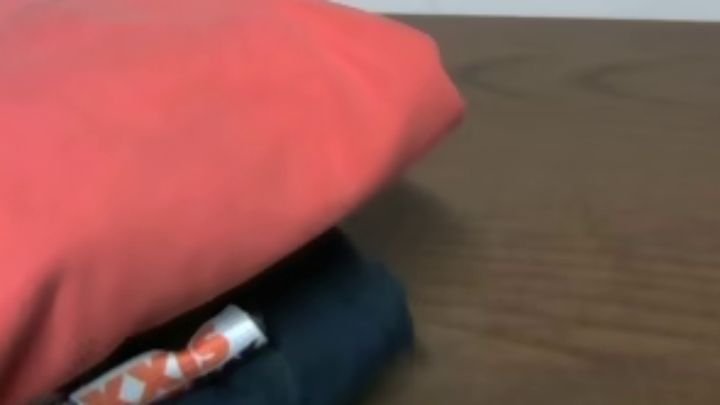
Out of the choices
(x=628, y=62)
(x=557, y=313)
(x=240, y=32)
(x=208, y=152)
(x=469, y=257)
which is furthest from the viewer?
(x=628, y=62)

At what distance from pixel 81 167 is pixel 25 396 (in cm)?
5.7

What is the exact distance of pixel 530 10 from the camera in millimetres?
594

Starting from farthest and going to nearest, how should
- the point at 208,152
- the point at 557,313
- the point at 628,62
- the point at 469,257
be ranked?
the point at 628,62
the point at 469,257
the point at 557,313
the point at 208,152

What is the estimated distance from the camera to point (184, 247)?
0.215m

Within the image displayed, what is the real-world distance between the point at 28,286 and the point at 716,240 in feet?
0.996

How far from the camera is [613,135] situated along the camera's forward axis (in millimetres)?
451

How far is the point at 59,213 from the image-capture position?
20.3 centimetres

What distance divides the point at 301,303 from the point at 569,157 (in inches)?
8.78

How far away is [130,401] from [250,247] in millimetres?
61

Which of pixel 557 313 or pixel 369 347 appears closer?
pixel 369 347

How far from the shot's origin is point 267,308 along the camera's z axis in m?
0.266

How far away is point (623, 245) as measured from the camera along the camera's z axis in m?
0.371

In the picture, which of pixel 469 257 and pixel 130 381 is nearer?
pixel 130 381

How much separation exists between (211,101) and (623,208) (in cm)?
24.3

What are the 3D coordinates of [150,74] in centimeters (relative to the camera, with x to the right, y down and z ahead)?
(-5.9, -3.7, 23.4)

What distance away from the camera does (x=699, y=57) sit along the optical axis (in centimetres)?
52.2

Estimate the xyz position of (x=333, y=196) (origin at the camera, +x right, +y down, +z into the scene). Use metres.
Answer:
(-0.007, -0.002, 0.233)

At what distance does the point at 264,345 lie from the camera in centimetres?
25.6

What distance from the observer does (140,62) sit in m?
0.239

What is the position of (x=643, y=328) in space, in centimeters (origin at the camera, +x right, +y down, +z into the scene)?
(12.1, 5.4, 32.8)

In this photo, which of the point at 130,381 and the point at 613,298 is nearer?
the point at 130,381
